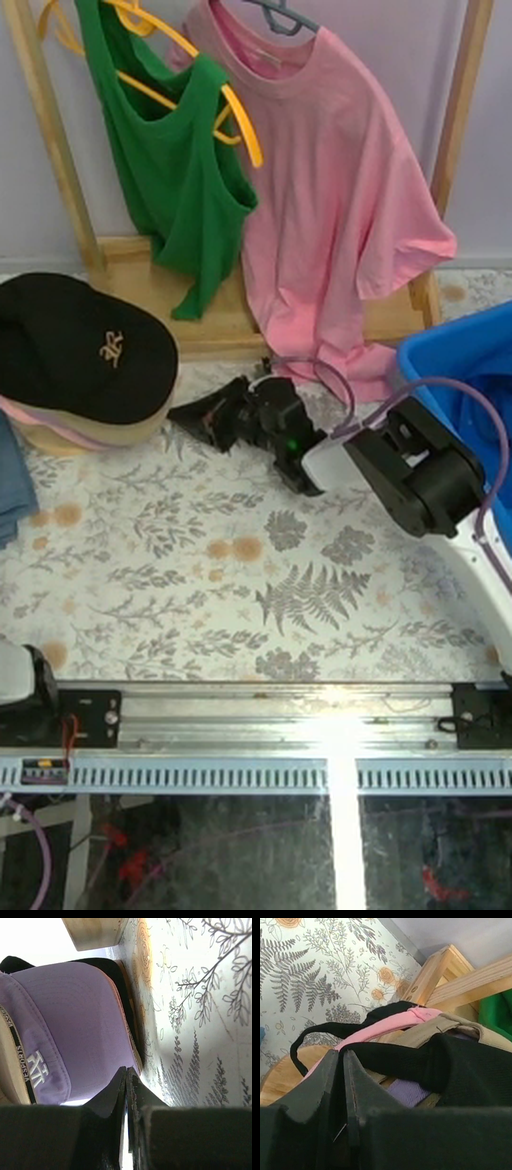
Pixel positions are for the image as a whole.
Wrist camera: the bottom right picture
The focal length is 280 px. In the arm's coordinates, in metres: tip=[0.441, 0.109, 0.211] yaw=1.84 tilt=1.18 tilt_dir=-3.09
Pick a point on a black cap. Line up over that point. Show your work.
Black cap: at (474, 1075)
Spot straight below the gripper: (261, 1075)
Error right in the picture ≈ 0.053 m
Error up in the picture ≈ -0.011 m
Picture right, in the arm's axes = (cos(yaw), sin(yaw)) = (cos(1.84), sin(1.84)) = (-0.266, 0.964)
Picture up, in the arm's axes = (-sin(yaw), cos(yaw)) = (-0.964, -0.266)
Move = error right × picture right + error up × picture up = 0.053 × (-0.266, 0.964) + (-0.011) × (-0.964, -0.266) = (-0.003, 0.054) m
Target = tip + move = (0.441, 0.109) + (-0.003, 0.054) = (0.438, 0.163) m
Length of the move = √((-0.003)² + 0.054²) = 0.054 m
Lined up before the move (within 0.02 m)? 0.054 ≥ 0.02, so no
